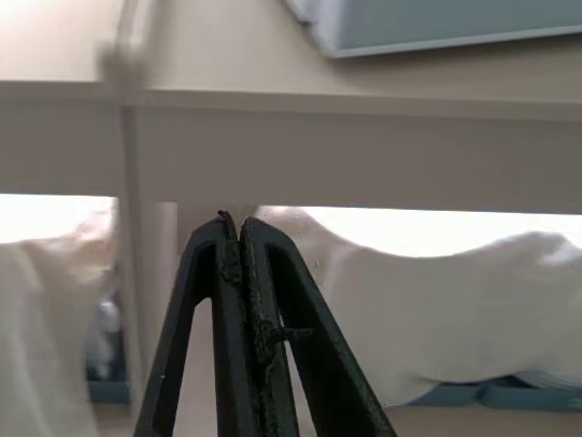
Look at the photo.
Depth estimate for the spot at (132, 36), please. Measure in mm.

I'd say 459 millimeters.

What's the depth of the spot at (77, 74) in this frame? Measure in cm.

46.3 centimeters from the camera.

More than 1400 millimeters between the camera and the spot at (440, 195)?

no

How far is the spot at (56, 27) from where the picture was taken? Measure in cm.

About 51.2 centimeters from the camera.

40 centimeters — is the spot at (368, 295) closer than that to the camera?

no

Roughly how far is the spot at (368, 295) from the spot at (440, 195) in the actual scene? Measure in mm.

About 251 millimeters.

